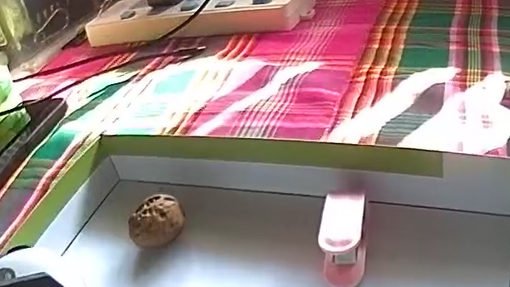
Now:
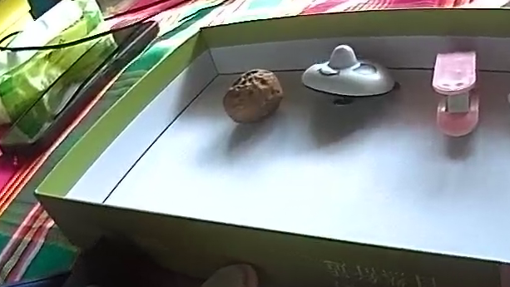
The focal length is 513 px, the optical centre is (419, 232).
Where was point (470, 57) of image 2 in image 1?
[359, 202]
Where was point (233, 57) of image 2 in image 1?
[134, 167]
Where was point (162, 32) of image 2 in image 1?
[70, 112]
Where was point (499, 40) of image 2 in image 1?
[392, 175]
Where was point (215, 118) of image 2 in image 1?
[120, 240]
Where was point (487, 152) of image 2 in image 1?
out of view
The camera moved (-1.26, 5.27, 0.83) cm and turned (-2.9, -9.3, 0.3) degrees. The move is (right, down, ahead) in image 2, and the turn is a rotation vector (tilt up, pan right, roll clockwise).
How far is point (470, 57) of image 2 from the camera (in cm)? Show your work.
Match in image 1: (359, 202)
Lens distortion: too large to triangulate
Depth ~ 21.3 cm
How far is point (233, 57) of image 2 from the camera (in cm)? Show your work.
Match in image 1: (134, 167)
Lens distortion: too large to triangulate
Depth ~ 28.1 cm
